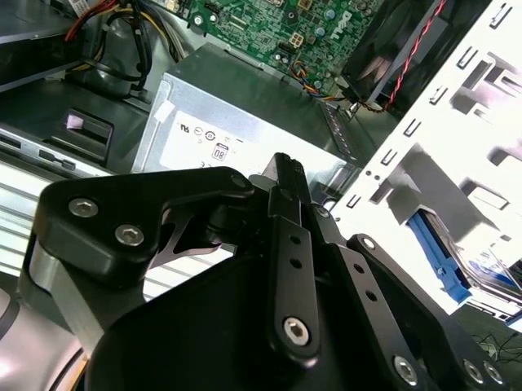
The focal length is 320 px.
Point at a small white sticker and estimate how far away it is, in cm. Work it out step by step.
Location: (165, 109)
Opposite edges: (157, 120), (170, 102)
Apparent size = √((170 − 157)² + (120 − 102)²) = 22 px
Physical size ≈ 1.5 cm
Distance = focal length × physical size ÷ apparent size = 320 × 1.5 ÷ 22 = 21.8 cm
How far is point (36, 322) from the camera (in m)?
0.382
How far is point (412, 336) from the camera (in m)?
0.091
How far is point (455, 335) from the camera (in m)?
0.084
